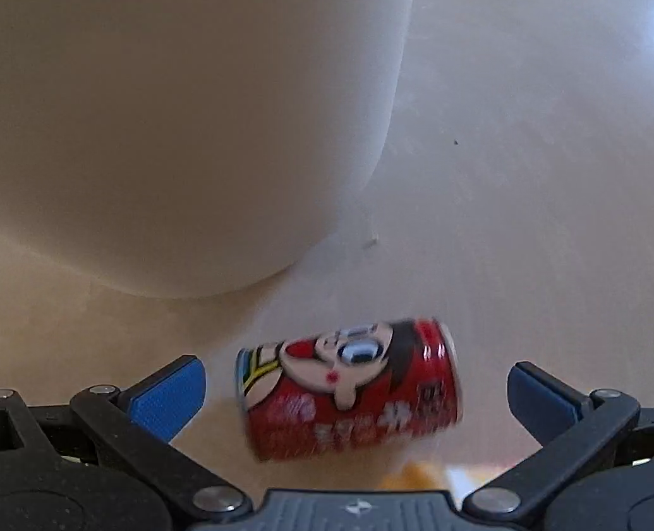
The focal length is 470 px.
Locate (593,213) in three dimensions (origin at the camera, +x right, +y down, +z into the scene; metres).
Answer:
(0.157, -0.031, 0.249)

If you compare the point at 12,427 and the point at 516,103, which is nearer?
the point at 12,427

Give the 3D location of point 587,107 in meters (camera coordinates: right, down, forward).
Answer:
(0.174, -0.106, 0.272)

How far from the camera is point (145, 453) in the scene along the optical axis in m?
0.070

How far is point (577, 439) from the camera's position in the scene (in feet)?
0.232

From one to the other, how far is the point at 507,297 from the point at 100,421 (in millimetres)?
212

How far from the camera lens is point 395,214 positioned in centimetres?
26.0

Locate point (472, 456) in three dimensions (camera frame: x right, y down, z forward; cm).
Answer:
(7.2, 9.6, 21.7)

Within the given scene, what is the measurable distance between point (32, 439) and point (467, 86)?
296 mm

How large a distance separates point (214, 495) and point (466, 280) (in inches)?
8.11

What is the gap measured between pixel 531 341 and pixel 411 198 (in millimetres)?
102

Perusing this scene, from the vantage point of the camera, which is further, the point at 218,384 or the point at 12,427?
the point at 218,384

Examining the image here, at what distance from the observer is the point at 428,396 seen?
180mm

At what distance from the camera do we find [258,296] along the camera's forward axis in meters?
0.251

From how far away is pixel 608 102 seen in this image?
27.2 centimetres

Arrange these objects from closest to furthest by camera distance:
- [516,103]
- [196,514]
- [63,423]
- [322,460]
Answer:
[196,514] < [63,423] < [322,460] < [516,103]

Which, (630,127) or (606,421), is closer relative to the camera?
(606,421)

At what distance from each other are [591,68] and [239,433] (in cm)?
33.0

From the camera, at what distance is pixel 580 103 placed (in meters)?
0.273

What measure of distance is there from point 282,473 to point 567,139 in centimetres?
25.6

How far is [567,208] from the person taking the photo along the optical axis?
0.252 m

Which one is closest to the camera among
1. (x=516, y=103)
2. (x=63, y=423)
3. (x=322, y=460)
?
(x=63, y=423)

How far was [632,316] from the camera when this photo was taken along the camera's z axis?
0.749 ft
